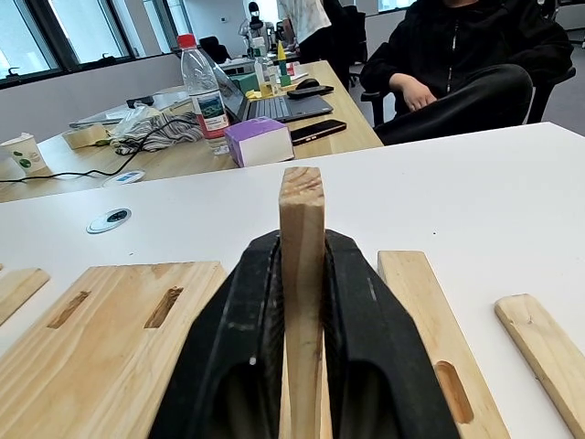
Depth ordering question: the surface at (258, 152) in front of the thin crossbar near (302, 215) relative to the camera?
No.
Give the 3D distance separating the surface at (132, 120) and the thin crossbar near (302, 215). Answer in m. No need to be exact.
Approximately 0.98 m.
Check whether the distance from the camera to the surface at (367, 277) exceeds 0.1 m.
No.
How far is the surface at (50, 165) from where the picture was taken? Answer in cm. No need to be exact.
Approximately 76 cm.
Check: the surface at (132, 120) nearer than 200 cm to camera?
Yes.
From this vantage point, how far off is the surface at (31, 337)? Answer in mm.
Approximately 208 mm.
